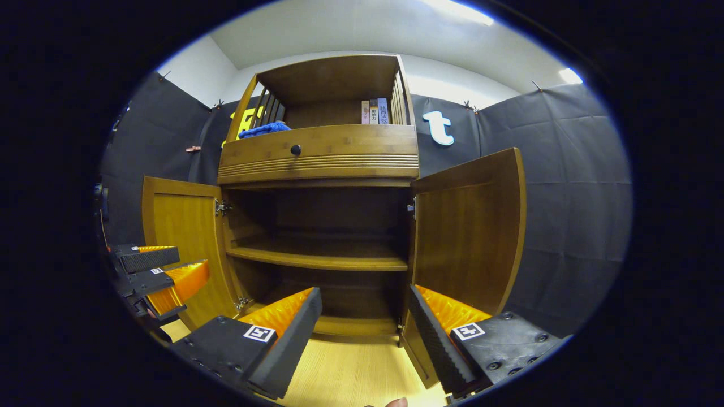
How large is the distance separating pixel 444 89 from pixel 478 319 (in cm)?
147.6

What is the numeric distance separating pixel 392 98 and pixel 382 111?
0.598 feet

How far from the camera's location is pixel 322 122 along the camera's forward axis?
76.9 centimetres

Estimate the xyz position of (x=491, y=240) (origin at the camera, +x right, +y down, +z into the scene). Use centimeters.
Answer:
(13.3, 3.8, 15.1)

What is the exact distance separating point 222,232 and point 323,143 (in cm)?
40.5

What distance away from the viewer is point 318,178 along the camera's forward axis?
40.1 cm

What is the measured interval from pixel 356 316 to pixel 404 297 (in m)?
0.239

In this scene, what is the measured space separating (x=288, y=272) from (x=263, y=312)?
0.807m

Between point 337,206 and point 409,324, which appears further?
point 337,206

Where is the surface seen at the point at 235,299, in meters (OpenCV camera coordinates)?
(-0.413, 0.338, 0.404)

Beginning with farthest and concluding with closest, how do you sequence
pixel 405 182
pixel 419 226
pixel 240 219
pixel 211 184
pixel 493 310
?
pixel 211 184
pixel 240 219
pixel 405 182
pixel 419 226
pixel 493 310

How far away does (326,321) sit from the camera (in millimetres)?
506

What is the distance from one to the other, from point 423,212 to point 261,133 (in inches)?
19.99

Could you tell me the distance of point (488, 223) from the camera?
0.516ft

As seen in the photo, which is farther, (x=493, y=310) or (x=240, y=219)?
(x=240, y=219)

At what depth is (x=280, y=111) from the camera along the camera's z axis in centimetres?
73.2

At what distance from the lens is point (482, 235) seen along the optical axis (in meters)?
0.166

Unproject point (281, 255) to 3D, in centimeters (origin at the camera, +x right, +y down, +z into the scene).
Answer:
(-23.4, 15.7, 46.9)

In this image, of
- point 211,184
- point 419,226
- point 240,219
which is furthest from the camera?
point 211,184

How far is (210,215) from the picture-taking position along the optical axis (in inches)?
14.02

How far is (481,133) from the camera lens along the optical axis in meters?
0.947

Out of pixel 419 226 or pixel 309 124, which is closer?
pixel 419 226

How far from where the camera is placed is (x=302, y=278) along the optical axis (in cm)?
78.7
